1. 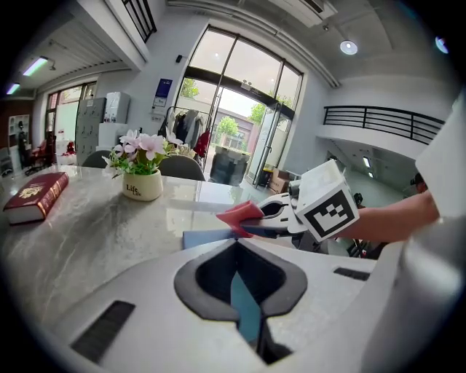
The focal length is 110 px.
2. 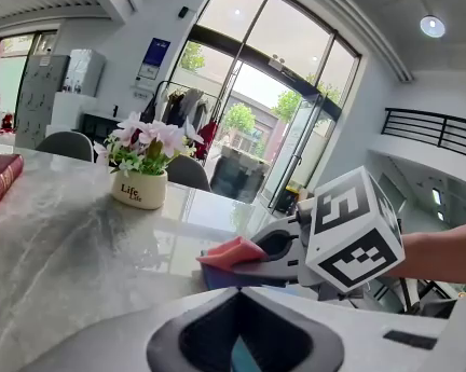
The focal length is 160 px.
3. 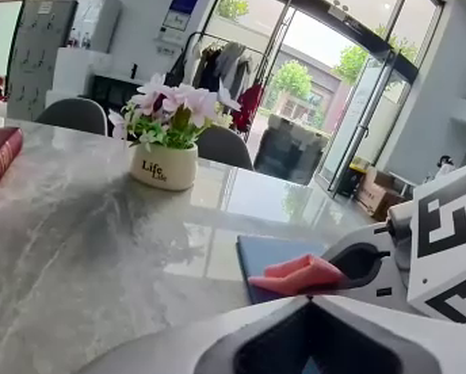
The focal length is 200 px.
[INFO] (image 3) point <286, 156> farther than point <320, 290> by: 2.0 m.
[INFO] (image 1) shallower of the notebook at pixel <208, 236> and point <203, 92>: The notebook at pixel <208, 236>.
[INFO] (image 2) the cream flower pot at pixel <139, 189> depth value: 0.3 m.
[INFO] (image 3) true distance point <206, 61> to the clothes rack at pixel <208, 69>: 0.1 m.
